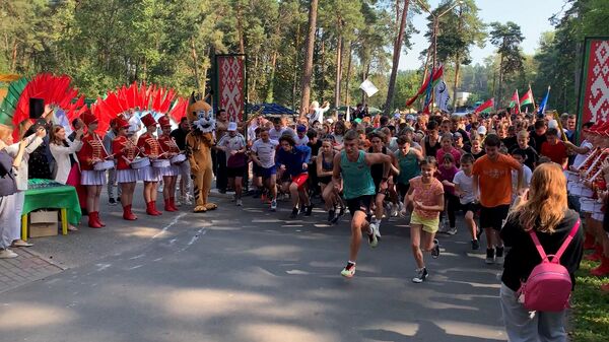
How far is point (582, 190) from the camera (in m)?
7.488
